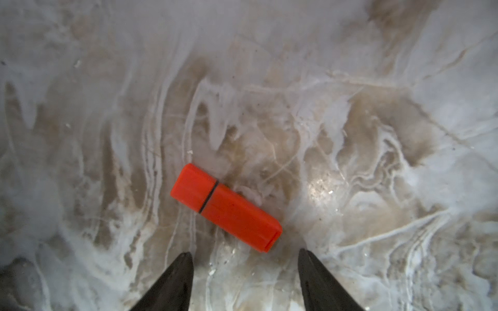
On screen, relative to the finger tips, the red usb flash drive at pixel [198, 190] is higher.
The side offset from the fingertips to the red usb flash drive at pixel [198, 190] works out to 2.2cm to the left.
